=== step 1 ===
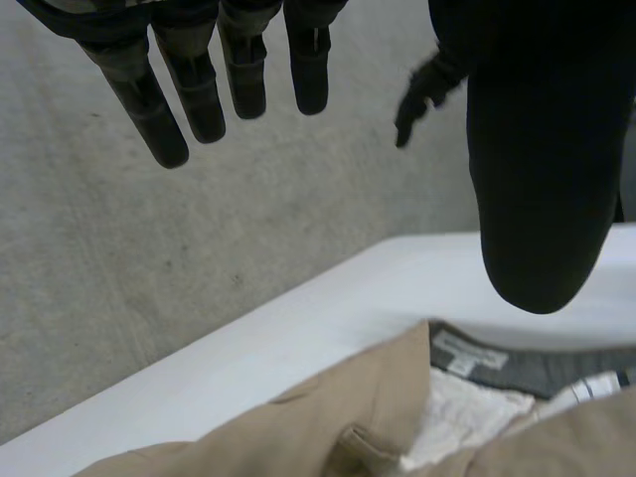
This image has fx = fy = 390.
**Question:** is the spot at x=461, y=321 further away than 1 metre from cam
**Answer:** no

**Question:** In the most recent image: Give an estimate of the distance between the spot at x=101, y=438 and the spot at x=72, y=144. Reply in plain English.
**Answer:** The distance from the spot at x=101, y=438 to the spot at x=72, y=144 is 0.440 metres.

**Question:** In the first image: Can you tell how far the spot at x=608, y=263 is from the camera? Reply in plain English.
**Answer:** The image puts the spot at x=608, y=263 at a depth of 0.506 metres.

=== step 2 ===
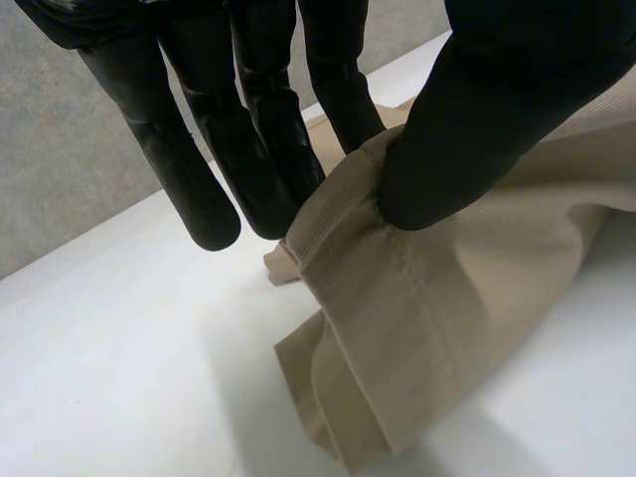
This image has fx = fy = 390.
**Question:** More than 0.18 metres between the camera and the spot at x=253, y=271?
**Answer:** yes

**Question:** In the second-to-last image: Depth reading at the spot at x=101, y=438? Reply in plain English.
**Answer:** The distance between the lens and the spot at x=101, y=438 is 0.477 metres.

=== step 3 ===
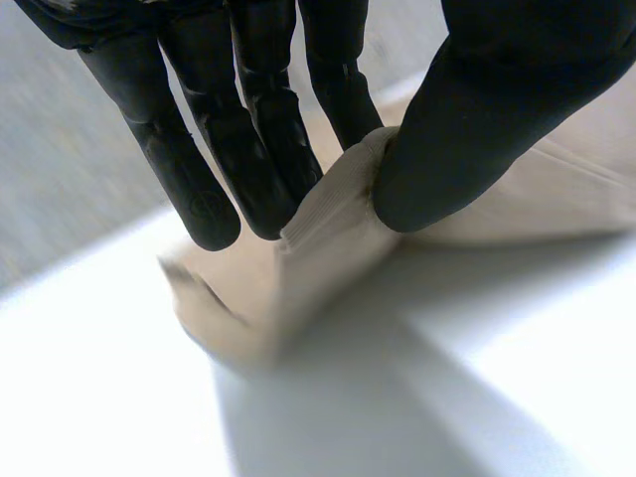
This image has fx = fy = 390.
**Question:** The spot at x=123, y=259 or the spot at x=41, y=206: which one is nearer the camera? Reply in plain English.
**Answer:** In the depth comparison of the spot at x=123, y=259 and the spot at x=41, y=206, the closer one is the spot at x=123, y=259.

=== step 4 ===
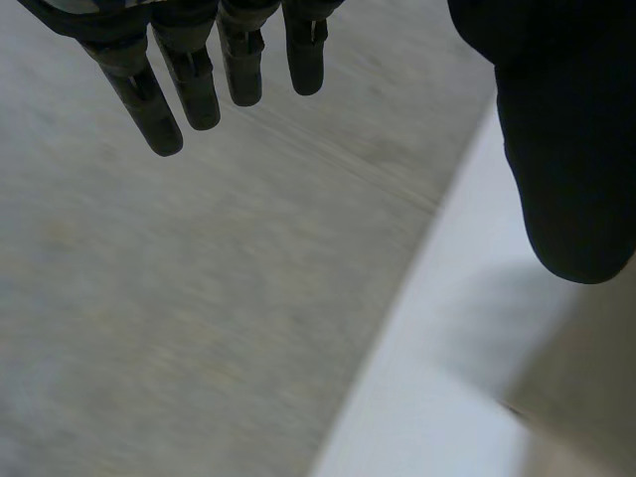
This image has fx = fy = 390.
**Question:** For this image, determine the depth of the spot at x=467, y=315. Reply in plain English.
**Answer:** The distance between the camera and the spot at x=467, y=315 comes out to 0.302 metres.

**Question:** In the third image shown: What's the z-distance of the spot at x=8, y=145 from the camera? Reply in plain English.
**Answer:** Along the camera's viewing axis, the spot at x=8, y=145 is 0.532 metres out.

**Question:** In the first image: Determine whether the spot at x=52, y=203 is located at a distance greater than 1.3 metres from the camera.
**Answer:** no

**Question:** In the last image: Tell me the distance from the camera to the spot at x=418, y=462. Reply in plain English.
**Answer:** The estimated depth of the spot at x=418, y=462 from the camera is 0.266 metres.

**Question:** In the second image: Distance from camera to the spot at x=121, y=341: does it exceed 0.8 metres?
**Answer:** no

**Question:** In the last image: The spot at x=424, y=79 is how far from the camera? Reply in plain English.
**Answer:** From the lens, the spot at x=424, y=79 is about 0.520 metres away.

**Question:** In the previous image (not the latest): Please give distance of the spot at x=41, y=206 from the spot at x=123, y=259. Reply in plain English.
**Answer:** The spot at x=41, y=206 and the spot at x=123, y=259 sit about 0.214 metres from each other.

